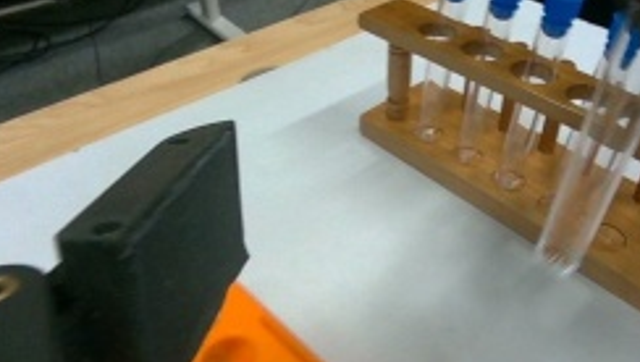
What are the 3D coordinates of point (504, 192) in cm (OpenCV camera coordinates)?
(10.1, 0.7, 30.1)

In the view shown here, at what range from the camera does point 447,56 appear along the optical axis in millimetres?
279

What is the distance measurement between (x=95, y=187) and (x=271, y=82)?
14.2cm

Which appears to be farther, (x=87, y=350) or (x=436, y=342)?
(x=436, y=342)

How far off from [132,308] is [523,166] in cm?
27.2

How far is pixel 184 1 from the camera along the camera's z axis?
2.02 m

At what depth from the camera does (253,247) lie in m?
0.30

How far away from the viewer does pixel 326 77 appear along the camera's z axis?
0.43 metres

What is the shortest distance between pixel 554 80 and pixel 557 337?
0.12 m

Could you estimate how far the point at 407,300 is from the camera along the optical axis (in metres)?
0.27

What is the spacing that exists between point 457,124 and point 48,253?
0.24 meters

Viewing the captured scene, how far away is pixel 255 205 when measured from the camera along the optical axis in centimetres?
32.8

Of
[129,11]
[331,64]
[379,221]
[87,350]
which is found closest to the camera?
[87,350]

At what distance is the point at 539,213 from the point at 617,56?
0.582 feet

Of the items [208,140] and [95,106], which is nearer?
[208,140]

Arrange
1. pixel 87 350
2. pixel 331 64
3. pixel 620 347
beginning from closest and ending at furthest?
pixel 87 350 → pixel 620 347 → pixel 331 64

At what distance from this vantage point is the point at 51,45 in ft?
5.96

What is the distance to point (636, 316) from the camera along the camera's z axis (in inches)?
9.99

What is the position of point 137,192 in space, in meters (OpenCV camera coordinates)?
(-0.025, 0.001, 0.085)

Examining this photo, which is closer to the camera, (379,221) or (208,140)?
(208,140)

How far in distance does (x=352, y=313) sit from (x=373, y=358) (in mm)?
25

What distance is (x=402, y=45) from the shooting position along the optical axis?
301 millimetres

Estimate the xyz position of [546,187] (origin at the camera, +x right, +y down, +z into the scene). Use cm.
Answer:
(12.4, 0.4, 30.0)
